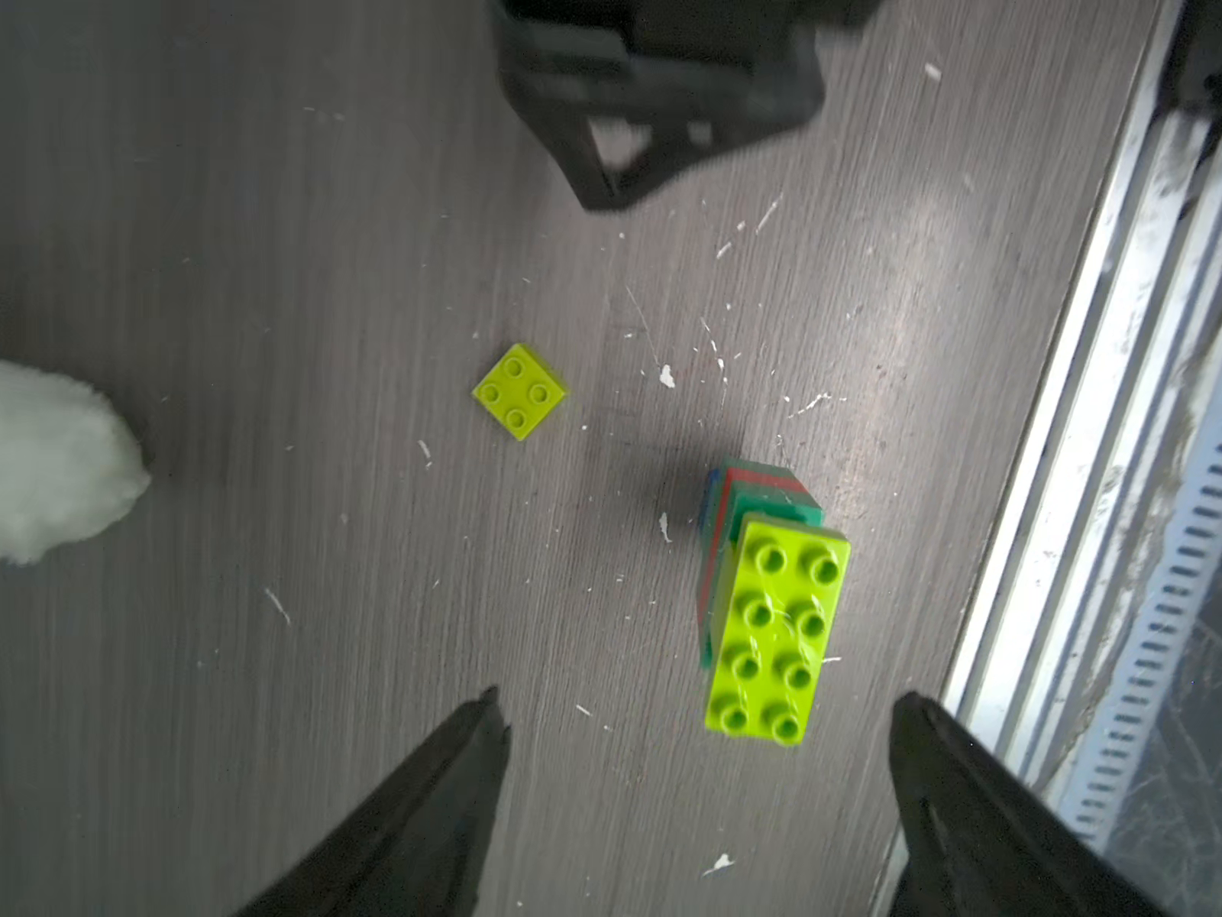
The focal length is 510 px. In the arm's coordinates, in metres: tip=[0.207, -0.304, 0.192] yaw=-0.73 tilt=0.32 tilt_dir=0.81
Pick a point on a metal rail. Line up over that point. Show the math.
Metal rail: at (1052, 476)
Going straight down, the gripper lands at: (684, 492)
Offset right in the picture ≈ 0.197 m
Offset up in the picture ≈ 0.007 m
Picture right, in the arm's axes = (cos(yaw), sin(yaw)) = (cos(-0.73), sin(-0.73)) = (0.745, -0.667)
Picture up, in the arm's axes = (-sin(yaw), cos(yaw)) = (0.667, 0.745)
Move = offset right × picture right + offset up × picture up = 0.197 × (0.745, -0.667) + 0.007 × (0.667, 0.745) = (0.151, -0.126) m
Goal = tip + move = (0.207, -0.304) + (0.151, -0.126) = (0.358, -0.430) m
Distance to move = √(0.151² + (-0.126)²) = 0.197 m
Lined up before moving (within 0.02 m)? 0.197 ≥ 0.02, so no
